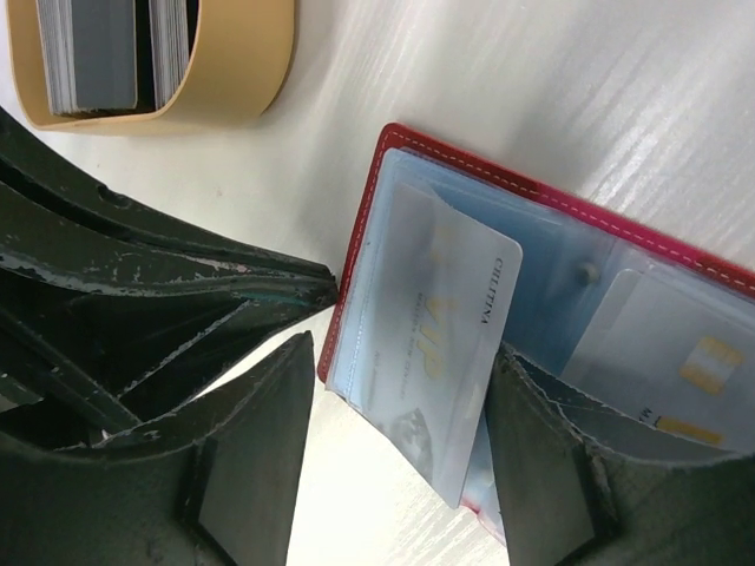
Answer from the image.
<question>Looking at the gripper, is the oval tan wooden tray at x=247, y=60 off to its left or its right? Answer in JSON.</question>
<answer>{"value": "left"}</answer>
<question>If we only count the gripper's forward direction, how far is the oval tan wooden tray at x=247, y=60 from the fingertips in centimeters? Round it. Answer in JSON.</question>
<answer>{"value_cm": 9}</answer>
<question>Current distance from fingertips to the pale grey-white VIP card at x=434, y=342 in centimeters? Round it. Answer in JSON.</question>
<answer>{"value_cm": 1}</answer>
